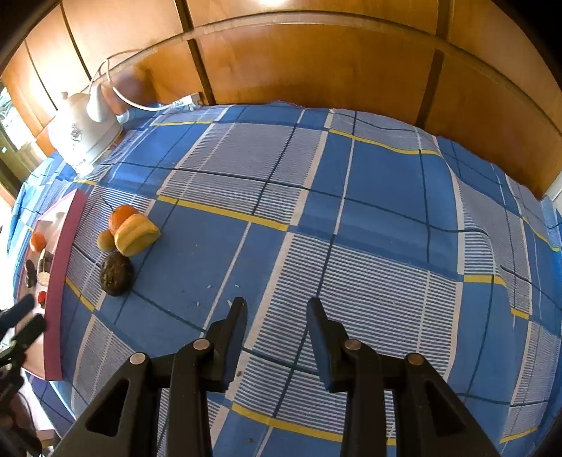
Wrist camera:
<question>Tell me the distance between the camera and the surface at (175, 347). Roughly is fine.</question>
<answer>About 0.15 metres.</answer>
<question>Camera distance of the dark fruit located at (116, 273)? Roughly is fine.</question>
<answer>About 0.17 metres.</answer>
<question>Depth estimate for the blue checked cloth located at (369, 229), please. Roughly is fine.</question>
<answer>About 0.18 metres.</answer>
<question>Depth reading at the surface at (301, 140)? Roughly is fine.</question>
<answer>About 0.24 metres.</answer>
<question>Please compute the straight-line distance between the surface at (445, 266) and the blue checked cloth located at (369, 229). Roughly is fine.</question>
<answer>About 0.09 metres.</answer>
